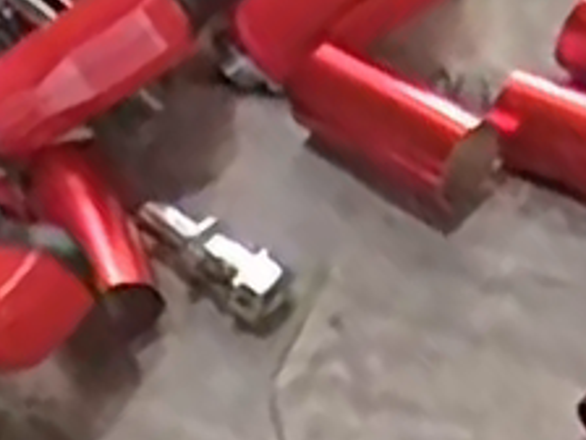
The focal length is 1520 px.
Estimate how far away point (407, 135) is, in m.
0.46
